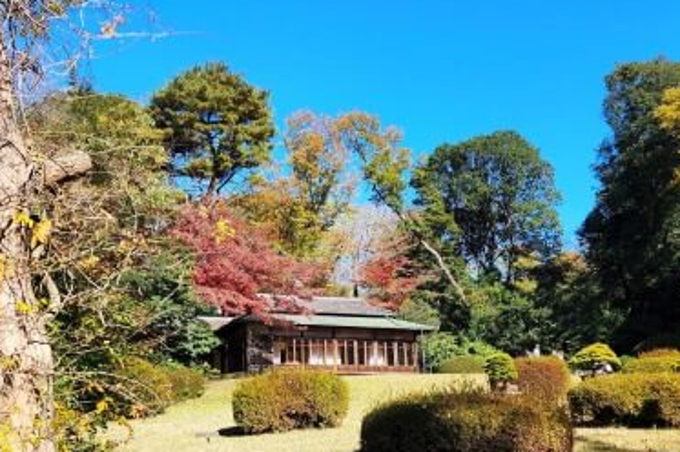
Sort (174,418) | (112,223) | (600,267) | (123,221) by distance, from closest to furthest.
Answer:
(112,223) < (123,221) < (174,418) < (600,267)

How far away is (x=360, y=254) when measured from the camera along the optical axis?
43.0 meters

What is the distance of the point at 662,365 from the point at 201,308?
16405 mm

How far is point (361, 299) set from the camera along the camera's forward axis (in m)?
37.7

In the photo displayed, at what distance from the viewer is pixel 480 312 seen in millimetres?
38813

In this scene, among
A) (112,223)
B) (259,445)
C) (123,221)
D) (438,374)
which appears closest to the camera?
(112,223)

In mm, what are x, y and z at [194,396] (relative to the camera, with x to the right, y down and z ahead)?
(-4435, 5185, 21507)

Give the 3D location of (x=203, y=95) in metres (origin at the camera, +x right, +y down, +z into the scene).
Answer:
(-6.60, -6.22, 35.03)

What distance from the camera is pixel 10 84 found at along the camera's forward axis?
14.4 ft

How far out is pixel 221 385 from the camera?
963 inches

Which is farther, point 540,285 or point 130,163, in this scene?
point 540,285

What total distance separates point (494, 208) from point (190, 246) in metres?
39.8

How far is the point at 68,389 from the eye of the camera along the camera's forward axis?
210 inches

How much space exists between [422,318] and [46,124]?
110 ft

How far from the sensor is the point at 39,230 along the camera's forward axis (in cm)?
319

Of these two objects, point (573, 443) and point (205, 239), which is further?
point (205, 239)

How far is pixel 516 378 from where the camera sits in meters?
18.2

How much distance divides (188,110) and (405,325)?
14898mm

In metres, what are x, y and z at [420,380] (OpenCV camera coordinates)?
(2.91, 5.63, 26.04)

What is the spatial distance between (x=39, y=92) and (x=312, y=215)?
33.8m

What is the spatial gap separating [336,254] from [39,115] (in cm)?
3622

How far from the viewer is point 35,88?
15.1 feet

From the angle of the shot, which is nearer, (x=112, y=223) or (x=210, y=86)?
(x=112, y=223)
